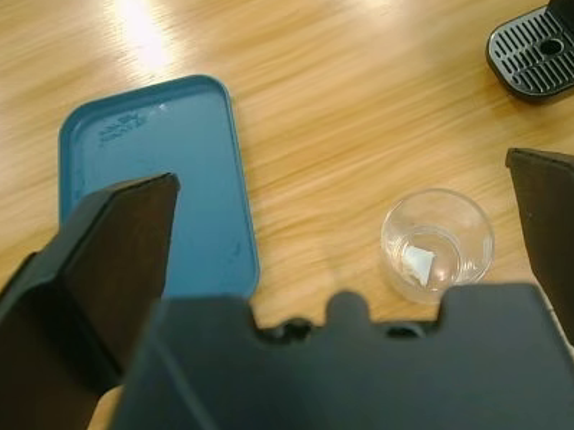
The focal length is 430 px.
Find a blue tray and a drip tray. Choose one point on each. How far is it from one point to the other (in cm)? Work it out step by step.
Blue tray: at (176, 125), depth ≈ 41.6 cm
Drip tray: at (537, 58), depth ≈ 37.7 cm
Gap in the image plane ≈ 33.8 cm
Depth gap = 41.6 - 37.7 = 3.9 cm
Distance = √(gap in the image plane² + depth gap²) = √(33.8² + 3.9²) = 34.0 cm
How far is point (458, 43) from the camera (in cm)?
41.8
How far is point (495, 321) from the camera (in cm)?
5.4
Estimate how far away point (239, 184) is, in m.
0.388
